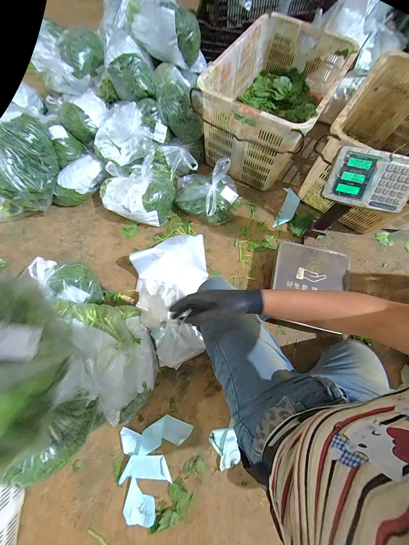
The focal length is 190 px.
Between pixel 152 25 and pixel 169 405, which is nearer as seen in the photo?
pixel 169 405

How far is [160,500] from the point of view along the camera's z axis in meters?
0.64

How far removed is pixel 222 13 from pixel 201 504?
2805 millimetres

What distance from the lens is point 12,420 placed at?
307mm

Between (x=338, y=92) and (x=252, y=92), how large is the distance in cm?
59.5

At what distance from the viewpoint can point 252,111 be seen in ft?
2.24

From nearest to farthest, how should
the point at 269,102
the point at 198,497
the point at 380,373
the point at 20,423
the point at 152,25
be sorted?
the point at 20,423 < the point at 380,373 < the point at 198,497 < the point at 152,25 < the point at 269,102

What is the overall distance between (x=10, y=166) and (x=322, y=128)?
1.85 metres

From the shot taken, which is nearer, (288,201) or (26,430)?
(26,430)

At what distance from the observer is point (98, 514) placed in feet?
2.09

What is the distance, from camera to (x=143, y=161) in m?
0.93

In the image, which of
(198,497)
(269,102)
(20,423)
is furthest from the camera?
(269,102)

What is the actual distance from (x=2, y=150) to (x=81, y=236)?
422 mm

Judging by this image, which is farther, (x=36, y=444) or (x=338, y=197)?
(x=338, y=197)

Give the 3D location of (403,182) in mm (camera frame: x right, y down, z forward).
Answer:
(611, -277, 579)

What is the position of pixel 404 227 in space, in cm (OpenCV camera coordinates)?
(107.2, -23.9, 101.3)

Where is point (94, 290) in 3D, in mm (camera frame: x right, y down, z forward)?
(-448, 72, 767)

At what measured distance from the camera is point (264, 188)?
40.97 inches

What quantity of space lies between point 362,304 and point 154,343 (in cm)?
68.5

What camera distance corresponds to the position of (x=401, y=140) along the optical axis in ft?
3.92

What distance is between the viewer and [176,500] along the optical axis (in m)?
0.64

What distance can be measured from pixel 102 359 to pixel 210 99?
1051 millimetres

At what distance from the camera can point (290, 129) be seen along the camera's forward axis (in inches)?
26.96
